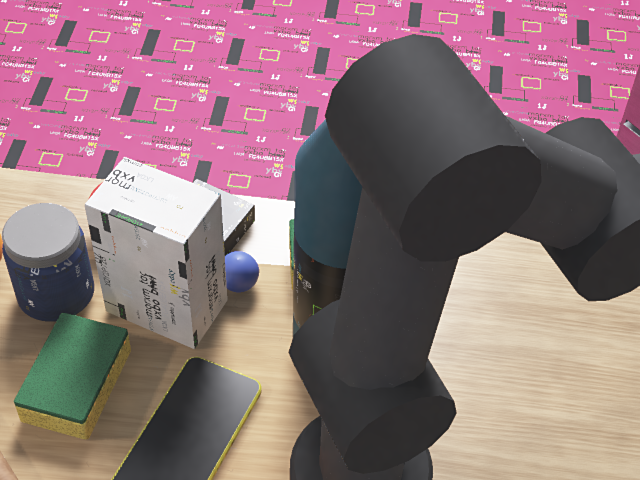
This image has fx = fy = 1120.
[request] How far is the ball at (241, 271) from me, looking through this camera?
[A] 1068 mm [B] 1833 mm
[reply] A
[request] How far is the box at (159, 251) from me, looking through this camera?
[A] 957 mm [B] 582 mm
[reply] A
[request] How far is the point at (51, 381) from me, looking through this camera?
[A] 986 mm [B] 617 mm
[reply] A
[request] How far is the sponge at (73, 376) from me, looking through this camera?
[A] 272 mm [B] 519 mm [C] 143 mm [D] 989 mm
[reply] D
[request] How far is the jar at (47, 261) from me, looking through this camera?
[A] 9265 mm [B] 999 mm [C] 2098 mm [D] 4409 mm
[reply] B
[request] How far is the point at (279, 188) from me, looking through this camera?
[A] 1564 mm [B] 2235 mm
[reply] B
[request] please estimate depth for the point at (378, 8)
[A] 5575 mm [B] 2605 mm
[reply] B
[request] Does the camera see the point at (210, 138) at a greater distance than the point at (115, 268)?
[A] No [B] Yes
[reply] B
